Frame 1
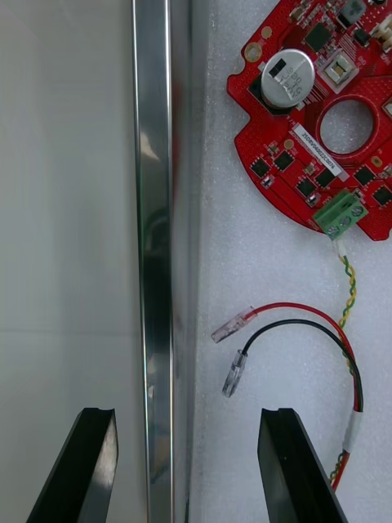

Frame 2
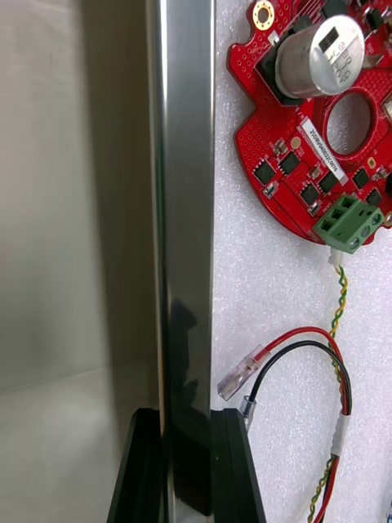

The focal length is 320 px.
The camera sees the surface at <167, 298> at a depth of 7.0 cm.
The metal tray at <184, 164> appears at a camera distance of 6.3 cm.
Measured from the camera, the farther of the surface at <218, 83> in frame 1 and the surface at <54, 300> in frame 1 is the surface at <54, 300> in frame 1.
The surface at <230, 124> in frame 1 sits 12.2 cm from the camera.
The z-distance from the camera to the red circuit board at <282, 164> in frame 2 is 11.8 cm.
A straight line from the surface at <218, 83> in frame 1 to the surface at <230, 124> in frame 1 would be 1.5 cm long.
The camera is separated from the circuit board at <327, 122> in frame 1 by 11.6 cm.
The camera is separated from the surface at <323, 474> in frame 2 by 19.0 cm.
